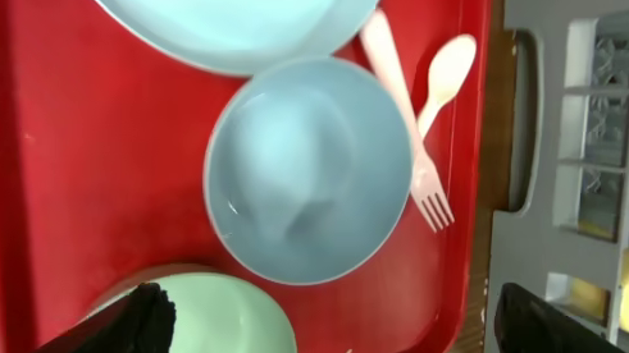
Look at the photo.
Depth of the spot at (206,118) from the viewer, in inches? About 9.1 inches from the camera.
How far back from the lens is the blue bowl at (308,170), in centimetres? Depth: 26.3 centimetres.
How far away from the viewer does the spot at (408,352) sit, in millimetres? 331 millimetres or so.
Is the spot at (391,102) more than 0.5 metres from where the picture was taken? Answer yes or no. No.
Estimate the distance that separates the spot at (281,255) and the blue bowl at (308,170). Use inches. That's roughly 2.2 inches.
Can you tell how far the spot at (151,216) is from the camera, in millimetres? About 228 millimetres.
